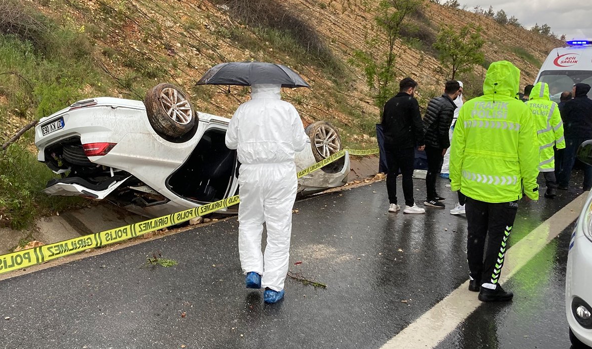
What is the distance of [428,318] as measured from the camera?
3.62 meters

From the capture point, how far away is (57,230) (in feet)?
18.2

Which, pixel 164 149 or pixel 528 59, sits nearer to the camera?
pixel 164 149

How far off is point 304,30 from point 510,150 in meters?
13.2

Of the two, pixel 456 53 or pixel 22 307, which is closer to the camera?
pixel 22 307

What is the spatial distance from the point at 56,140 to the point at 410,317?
3786 mm

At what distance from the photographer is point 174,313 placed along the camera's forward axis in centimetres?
360

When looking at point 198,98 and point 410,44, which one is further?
point 410,44

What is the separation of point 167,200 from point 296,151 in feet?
7.24

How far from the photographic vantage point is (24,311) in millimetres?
3548

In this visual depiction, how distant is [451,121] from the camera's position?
6652 millimetres

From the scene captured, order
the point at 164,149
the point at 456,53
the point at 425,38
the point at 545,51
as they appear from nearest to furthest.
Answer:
the point at 164,149, the point at 456,53, the point at 425,38, the point at 545,51

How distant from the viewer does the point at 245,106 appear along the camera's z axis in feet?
12.4

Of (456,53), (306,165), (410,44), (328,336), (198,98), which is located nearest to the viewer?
(328,336)

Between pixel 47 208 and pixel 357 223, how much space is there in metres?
3.66

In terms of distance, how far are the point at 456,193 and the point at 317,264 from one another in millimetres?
4167

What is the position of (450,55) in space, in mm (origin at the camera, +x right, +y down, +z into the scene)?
(4177, -3222, 13058)

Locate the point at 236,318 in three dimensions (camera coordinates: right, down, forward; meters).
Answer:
(-0.43, 1.05, 3.54)

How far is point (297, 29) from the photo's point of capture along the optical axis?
15921 mm

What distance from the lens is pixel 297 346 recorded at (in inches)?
126

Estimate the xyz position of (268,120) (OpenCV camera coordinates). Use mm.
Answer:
(-211, -409, 3669)

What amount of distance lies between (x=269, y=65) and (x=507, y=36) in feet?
131

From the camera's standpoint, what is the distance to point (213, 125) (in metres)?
5.70
